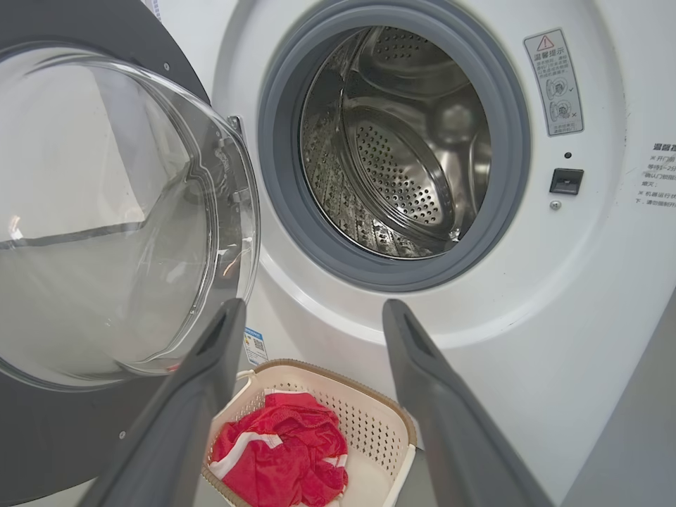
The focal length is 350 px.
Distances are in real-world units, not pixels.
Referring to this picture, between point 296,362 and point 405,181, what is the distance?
408 millimetres

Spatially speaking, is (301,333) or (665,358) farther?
(665,358)

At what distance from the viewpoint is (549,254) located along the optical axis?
34.3 cm

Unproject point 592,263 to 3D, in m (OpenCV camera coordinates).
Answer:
(0.215, 0.009, 0.313)

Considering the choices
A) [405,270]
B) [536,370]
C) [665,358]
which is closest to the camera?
[536,370]

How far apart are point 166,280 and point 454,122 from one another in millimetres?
558

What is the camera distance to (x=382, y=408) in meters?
0.511

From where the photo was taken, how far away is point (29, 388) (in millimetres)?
208

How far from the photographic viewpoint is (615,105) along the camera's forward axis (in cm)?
26.8

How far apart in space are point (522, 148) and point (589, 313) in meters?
0.160

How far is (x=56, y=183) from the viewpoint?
0.202 m

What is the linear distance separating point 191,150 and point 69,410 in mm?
229

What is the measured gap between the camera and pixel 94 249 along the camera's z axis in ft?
0.737

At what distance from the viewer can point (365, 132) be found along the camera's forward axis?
0.687 m

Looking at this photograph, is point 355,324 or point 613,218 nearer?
point 613,218

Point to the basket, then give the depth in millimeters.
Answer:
(399, 434), 476 millimeters

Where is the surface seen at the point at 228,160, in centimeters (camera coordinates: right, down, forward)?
(-10.5, -8.9, 32.3)

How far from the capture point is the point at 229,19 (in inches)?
15.03
